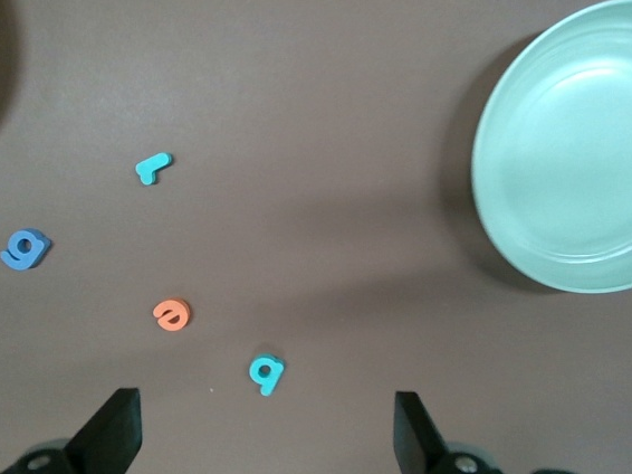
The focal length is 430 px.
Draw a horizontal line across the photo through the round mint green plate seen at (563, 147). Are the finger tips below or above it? The finger tips appear below the round mint green plate seen at (563, 147) in the photo.
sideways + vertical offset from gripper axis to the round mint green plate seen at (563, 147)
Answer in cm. The gripper should go 20.4 centimeters right and 11.2 centimeters up.
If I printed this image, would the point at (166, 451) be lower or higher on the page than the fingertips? In the image, the point at (166, 451) appears lower than the fingertips.
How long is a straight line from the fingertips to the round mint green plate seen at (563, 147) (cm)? About 28.3 centimeters from the round mint green plate.
